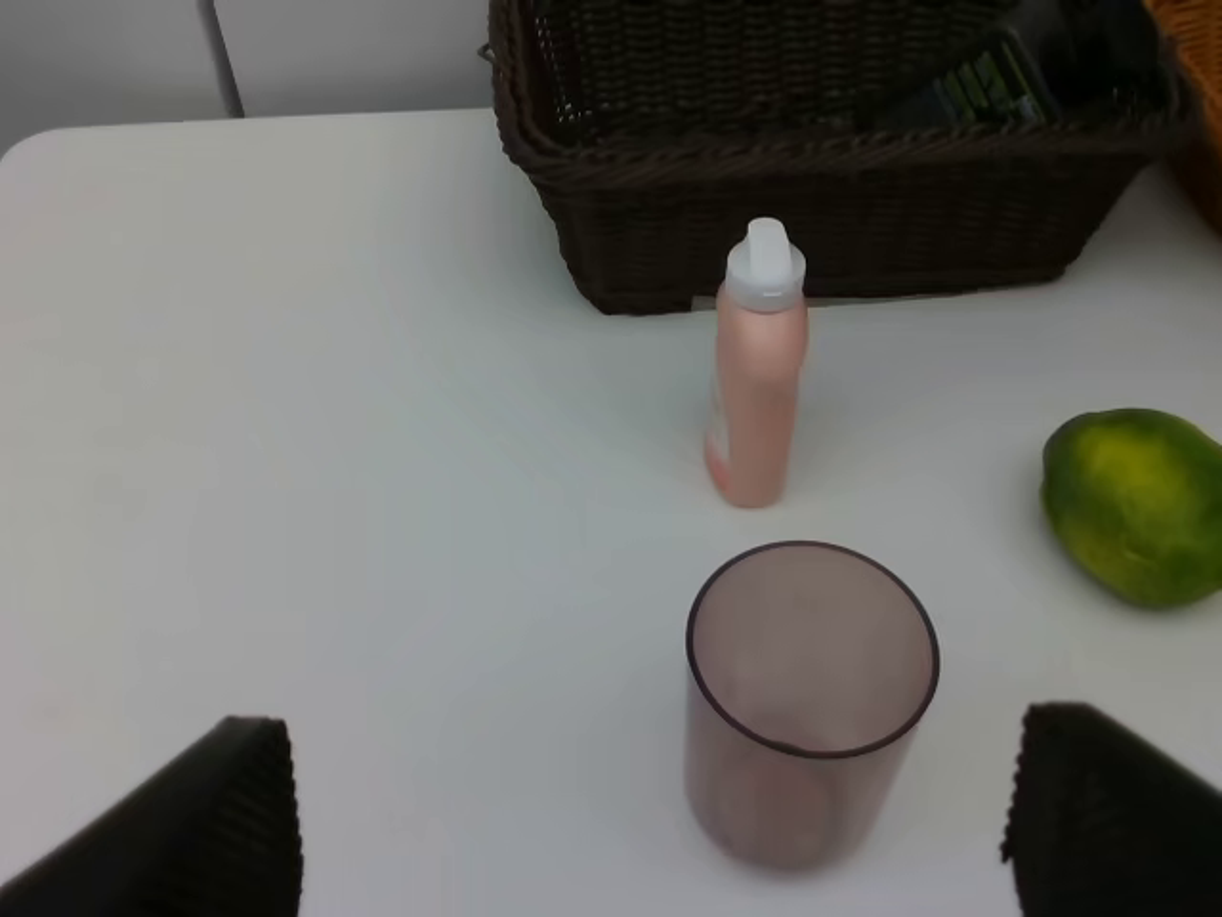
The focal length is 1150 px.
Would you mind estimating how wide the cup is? approximately 62 mm
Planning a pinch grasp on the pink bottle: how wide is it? approximately 31 mm
